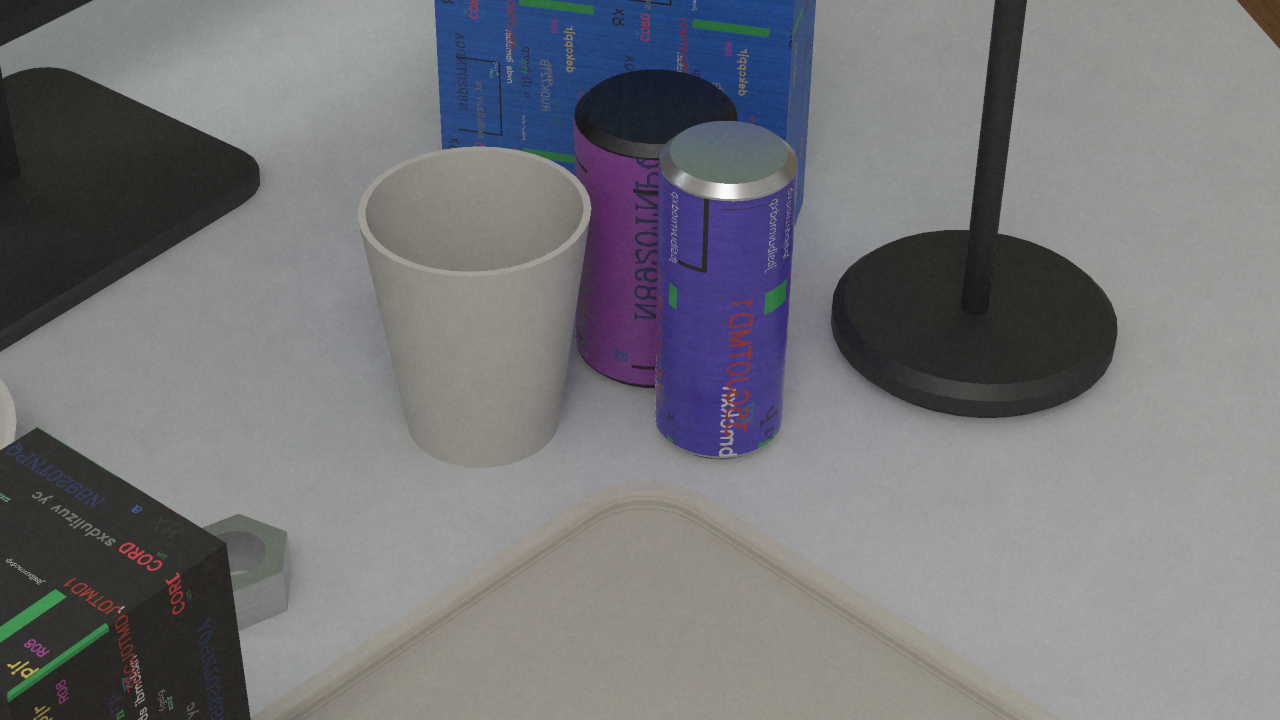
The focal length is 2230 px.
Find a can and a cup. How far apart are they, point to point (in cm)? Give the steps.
Can: at (723, 287), depth ≈ 85.3 cm
Cup: at (477, 324), depth ≈ 84.8 cm
Offset across the image ≈ 9.5 cm
Depth offset = 85.3 − 84.8 = 0.5 cm
Total distance = √(offset across the image² + depth offset²) = √(9.5² + 0.5²) = 9.5 cm
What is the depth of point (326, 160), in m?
1.087
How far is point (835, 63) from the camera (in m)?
1.167
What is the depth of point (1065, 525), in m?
0.881
